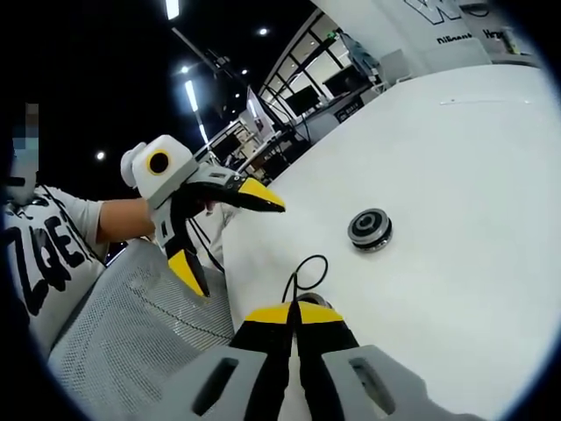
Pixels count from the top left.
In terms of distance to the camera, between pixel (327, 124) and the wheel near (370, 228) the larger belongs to pixel (327, 124).
